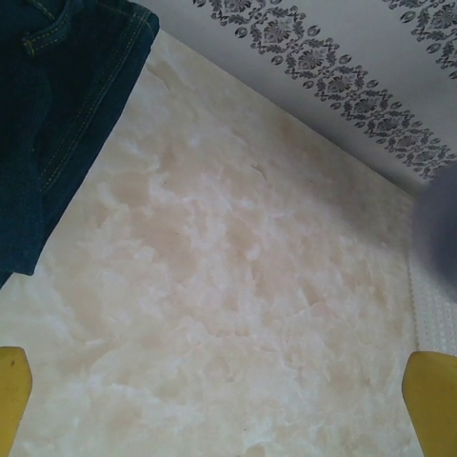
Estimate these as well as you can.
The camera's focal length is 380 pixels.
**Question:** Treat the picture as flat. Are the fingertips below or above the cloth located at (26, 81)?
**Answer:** The fingertips appear below the cloth located at (26, 81) in the picture.

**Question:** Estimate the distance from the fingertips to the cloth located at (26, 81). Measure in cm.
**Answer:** The distance from the fingertips to the cloth located at (26, 81) is 20.4 centimeters.

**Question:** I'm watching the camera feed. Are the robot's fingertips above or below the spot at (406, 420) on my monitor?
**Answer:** The robot's fingertips appear above the spot at (406, 420) in the image.

